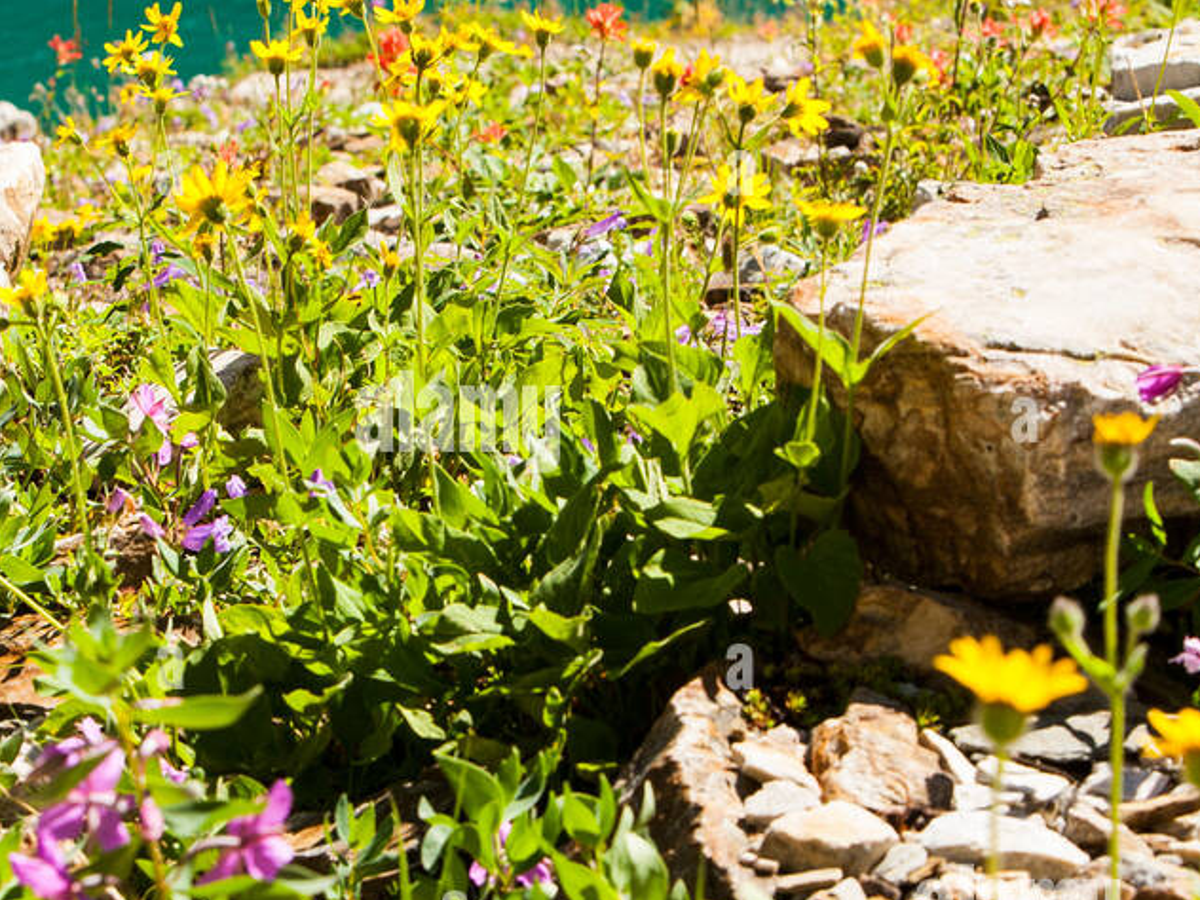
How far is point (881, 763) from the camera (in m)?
2.297
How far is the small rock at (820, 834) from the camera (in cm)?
212.5
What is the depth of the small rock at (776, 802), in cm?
221.3
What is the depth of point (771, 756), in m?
2.305
